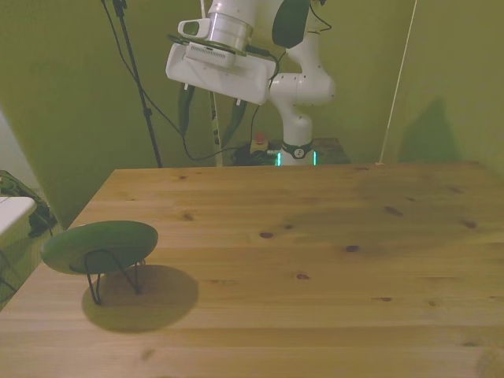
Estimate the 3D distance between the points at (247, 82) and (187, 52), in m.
0.129
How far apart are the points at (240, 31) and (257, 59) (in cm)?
5.2
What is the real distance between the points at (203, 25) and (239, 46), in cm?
7.2
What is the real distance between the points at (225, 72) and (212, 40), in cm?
5.6
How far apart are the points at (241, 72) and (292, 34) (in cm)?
13.4
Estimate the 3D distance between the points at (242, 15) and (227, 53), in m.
0.067
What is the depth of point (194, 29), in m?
0.545
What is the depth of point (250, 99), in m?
0.563
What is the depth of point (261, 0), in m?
0.540
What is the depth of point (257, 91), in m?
0.556
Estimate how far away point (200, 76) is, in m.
0.575
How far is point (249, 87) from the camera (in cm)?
55.8
